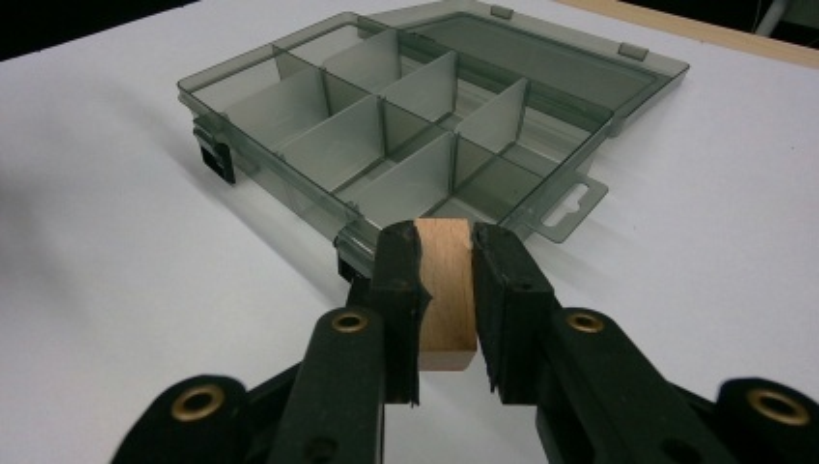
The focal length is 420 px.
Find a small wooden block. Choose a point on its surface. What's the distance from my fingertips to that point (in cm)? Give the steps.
Where the fingertips would meet: at (442, 255), depth: about 11.2 cm
Small wooden block: at (447, 350), depth: about 9.0 cm
Forward = object depth - fingertip depth = 9.0 - 11.2 = -2.2 cm
Right of the fingertips: about -0.1 cm
Down from the fingertips: about 1.9 cm
Distance = sqrt(forward^2 + right^2 + down^2) = sqrt((-2.2)^2 + (-0.1)^2 + 1.9^2) = 2.9 cm
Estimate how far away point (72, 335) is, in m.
0.174
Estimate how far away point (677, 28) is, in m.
0.371
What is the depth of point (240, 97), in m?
0.258
